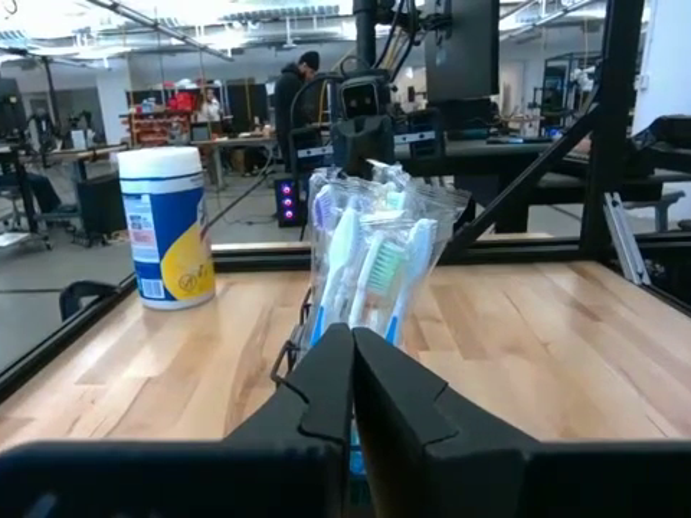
range the spot at pixel (395,382) to the spot at pixel (274,49) (inches) ... 185.3
true distance the spot at pixel (110,46) to the spot at pixel (12,127) (inches) ... 48.9
the spot at pixel (180,246) camera depth (inches) ... 20.3
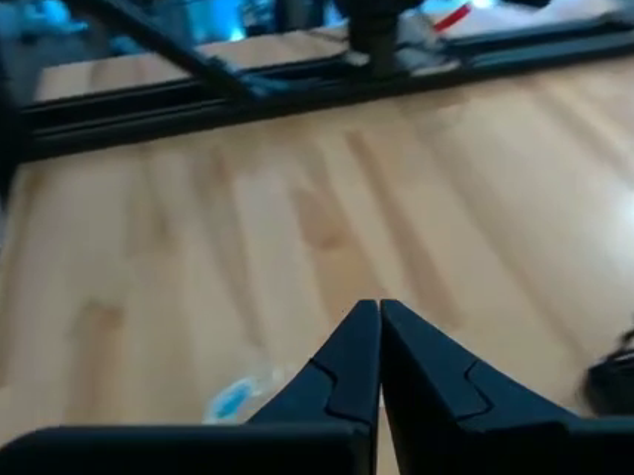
range the spot at pixel (605,347) to the spot at pixel (556,27) (inches) ... 16.8
true distance the spot at pixel (572,67) to the spot at pixel (215,179) (inches) ... 16.5
the spot at pixel (572,67) camera depth (inches) ... 21.0
